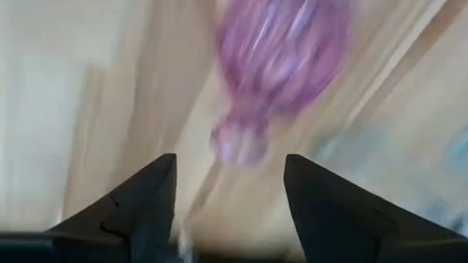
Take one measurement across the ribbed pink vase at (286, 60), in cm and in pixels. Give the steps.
Physical size ~ 5.4 cm
Opposite edges: (217, 53), (338, 66)
Size in pixels = sqrt((338 - 217)**2 + (66 - 53)**2) = 122 px
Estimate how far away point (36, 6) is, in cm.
15.8
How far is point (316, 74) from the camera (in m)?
0.141
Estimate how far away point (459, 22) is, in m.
0.203
